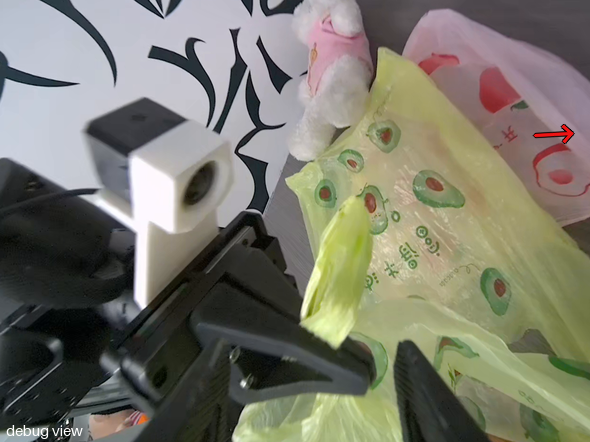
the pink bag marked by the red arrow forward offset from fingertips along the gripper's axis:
20.8 cm
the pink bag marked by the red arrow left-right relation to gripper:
right
